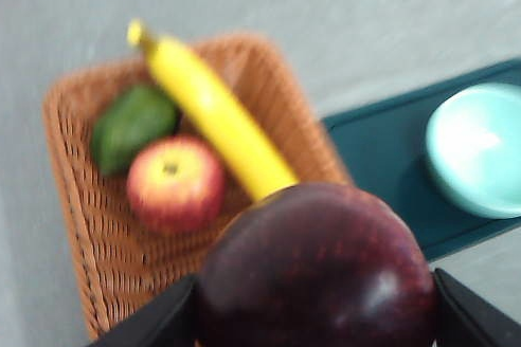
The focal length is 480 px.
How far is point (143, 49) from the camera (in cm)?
35.2
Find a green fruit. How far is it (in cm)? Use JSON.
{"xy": [132, 123], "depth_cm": 36.9}
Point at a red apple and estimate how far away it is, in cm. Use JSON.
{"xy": [174, 183], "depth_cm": 33.4}
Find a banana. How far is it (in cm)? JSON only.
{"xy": [219, 117], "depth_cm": 38.2}
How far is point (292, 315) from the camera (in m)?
0.095
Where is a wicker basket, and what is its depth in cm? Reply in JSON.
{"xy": [77, 234], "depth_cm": 32.9}
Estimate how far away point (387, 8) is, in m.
0.546
